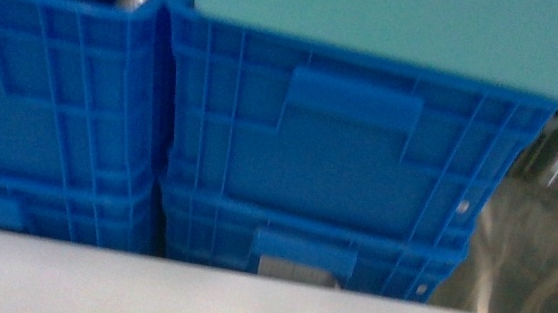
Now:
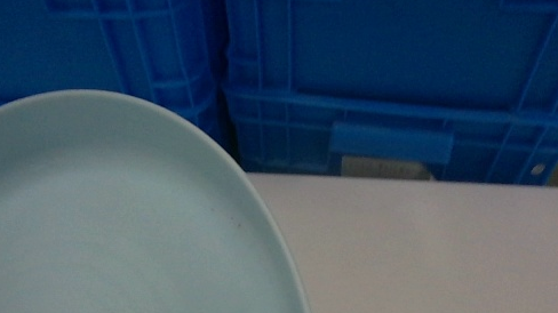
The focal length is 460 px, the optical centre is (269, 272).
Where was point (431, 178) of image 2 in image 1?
[336, 286]
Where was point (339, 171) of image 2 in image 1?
[256, 269]
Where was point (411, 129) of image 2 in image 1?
[322, 243]
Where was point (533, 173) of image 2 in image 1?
[418, 292]
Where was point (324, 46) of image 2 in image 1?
[256, 165]
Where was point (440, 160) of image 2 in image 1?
[345, 272]
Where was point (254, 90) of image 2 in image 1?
[189, 190]
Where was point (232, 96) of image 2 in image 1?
[168, 191]
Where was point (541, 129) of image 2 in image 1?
[425, 259]
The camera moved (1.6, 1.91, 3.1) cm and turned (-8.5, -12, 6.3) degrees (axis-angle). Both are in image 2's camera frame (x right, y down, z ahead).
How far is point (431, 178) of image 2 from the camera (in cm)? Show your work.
Match in image 1: (336, 286)
Lens distortion: small
Corrected for the turn = (336, 286) rotated by (8.5, 12, -6.3) degrees = (437, 203)
Parallax in y = 203 - 178 = 25 px
Pixels from centre = 203 - 272 = -69 px
Depth = (focal length × move down - pixels from centre × move ahead) / parallax = (460 × 1.91 - (-69) × 3.1) / 25 = (878.6 - (-213.9)) / 25 = 1092.5 / 25 = 43.7 cm
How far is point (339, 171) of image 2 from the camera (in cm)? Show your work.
Match in image 1: (256, 269)
Lens distortion: small
Corrected for the turn = (256, 269) rotated by (8.5, 12, -6.3) degrees = (350, 196)
Parallax in y = 196 - 171 = 25 px
Pixels from centre = 196 - 272 = -76 px
Depth = (focal length × move down - pixels from centre × move ahead) / parallax = (460 × 1.91 - (-76) × 3.1) / 25 = (878.6 - (-235.6)) / 25 = 1114.2 / 25 = 44.6 cm
